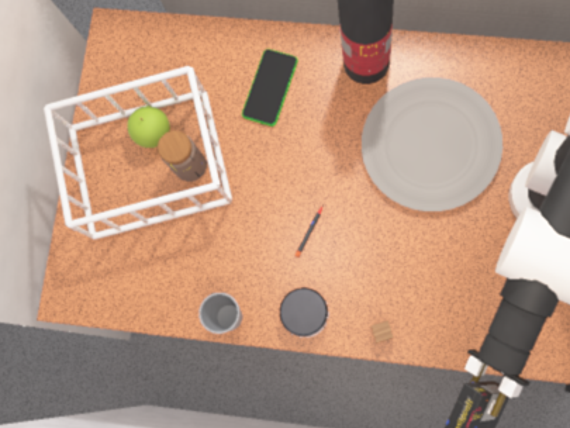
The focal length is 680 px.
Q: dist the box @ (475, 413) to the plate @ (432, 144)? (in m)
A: 0.54 meters.
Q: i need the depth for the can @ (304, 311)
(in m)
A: 1.16 meters.
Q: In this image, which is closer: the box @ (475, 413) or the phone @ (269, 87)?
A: The box.
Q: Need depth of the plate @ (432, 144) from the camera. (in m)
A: 1.23 meters.
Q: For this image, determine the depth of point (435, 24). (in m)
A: 1.69 meters.
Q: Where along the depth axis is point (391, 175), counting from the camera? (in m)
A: 1.22 meters.
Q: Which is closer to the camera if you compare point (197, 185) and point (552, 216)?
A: Point (552, 216).
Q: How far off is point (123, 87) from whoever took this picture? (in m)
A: 1.21 meters.
